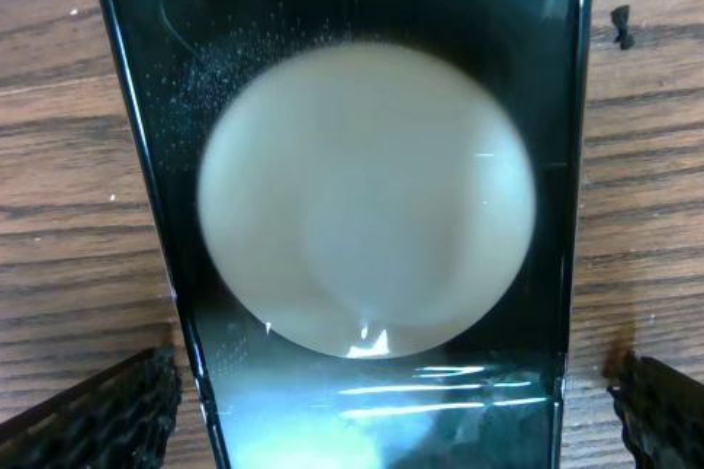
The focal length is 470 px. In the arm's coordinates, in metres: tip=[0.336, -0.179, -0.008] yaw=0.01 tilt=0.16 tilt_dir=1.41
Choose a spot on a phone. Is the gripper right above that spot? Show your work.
Phone: pixel (357, 418)
Where the gripper would land: (397, 375)
Gap right in the picture ≈ -0.008 m
Gap up in the picture ≈ -0.010 m
Picture right, in the arm's axes = (cos(yaw), sin(yaw)) = (cos(0.01), sin(0.01)) = (1.000, 0.010)
Picture up, in the arm's axes = (-sin(yaw), cos(yaw)) = (-0.010, 1.000)
Move = gap right · picture right + gap up · picture up = -0.008 · (1.000, 0.010) + (-0.010) · (-0.010, 1.000) = (-0.008, -0.010) m
New position = tip + move = (0.336, -0.179) + (-0.008, -0.010) = (0.328, -0.189) m
Distance to move = √((-0.008)² + (-0.010)²) = 0.013 m
Lined up (within 0.02 m)? 0.013 < 0.02, so yes
